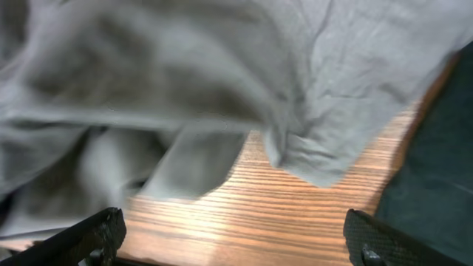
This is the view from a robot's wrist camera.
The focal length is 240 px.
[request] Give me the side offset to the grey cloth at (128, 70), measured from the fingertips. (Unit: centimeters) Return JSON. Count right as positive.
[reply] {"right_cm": -9.8}
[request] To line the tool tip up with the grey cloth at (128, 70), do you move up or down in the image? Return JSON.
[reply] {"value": "up"}
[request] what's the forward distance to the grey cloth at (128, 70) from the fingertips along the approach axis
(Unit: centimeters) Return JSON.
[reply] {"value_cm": 15.2}
